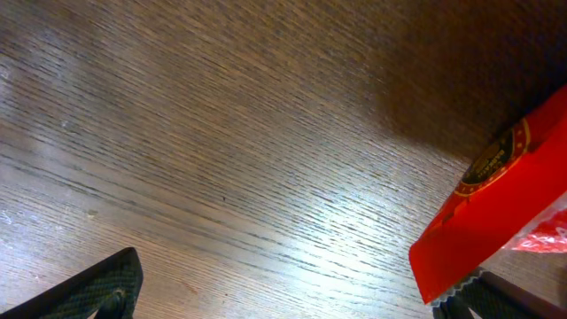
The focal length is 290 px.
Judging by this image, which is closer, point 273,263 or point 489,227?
point 489,227

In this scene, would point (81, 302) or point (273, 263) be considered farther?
point (273, 263)

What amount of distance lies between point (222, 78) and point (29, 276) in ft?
0.530

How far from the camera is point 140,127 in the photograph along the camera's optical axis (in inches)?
4.47

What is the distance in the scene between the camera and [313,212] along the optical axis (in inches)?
5.25

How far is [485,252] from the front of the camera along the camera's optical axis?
0.235 ft

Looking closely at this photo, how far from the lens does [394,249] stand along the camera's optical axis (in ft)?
0.475

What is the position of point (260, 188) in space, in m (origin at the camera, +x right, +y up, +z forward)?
(-0.010, -0.012, 0.127)

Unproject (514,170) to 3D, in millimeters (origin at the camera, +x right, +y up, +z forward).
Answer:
(60, -3, 75)

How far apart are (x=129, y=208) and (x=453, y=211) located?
0.133 metres

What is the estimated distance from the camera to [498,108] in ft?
0.354

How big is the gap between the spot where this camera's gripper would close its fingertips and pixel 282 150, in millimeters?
44

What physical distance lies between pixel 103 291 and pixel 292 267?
0.312ft

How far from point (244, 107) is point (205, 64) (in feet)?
0.066

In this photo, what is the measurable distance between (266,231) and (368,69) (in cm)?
8.6

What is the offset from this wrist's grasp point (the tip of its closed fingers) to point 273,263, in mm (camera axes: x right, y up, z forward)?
(-5, -20, 55)

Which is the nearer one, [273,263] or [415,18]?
[415,18]

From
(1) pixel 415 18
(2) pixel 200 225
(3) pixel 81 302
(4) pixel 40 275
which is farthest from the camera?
(4) pixel 40 275

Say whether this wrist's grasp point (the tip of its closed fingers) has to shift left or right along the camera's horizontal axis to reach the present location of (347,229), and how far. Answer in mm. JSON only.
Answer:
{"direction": "right", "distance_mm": 31}

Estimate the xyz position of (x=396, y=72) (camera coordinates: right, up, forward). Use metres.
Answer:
(0.040, 0.031, 0.102)

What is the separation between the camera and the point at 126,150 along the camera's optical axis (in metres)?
0.119

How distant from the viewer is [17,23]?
96 mm

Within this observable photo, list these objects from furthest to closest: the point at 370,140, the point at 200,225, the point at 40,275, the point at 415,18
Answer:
the point at 40,275, the point at 200,225, the point at 370,140, the point at 415,18

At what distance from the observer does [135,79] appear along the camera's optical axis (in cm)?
10.4

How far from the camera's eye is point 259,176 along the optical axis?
12.4cm

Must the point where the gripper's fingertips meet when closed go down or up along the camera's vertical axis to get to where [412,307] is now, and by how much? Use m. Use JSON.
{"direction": "down", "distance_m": 0.053}

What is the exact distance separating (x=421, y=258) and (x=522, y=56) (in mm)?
78
